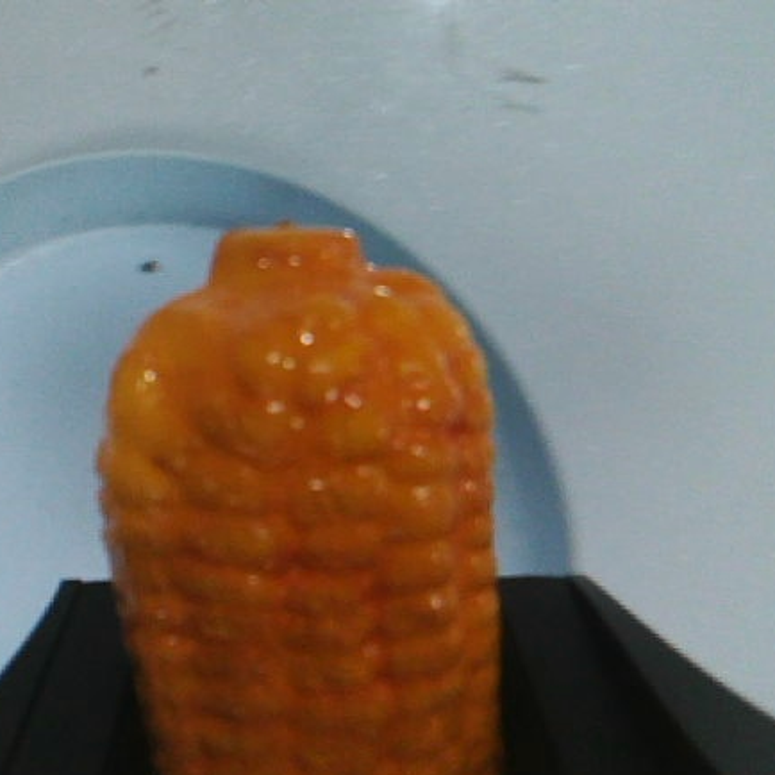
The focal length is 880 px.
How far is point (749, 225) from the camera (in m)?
0.20
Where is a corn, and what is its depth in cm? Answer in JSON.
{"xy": [293, 456], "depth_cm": 8.4}
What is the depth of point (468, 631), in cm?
9.3
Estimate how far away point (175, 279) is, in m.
0.21
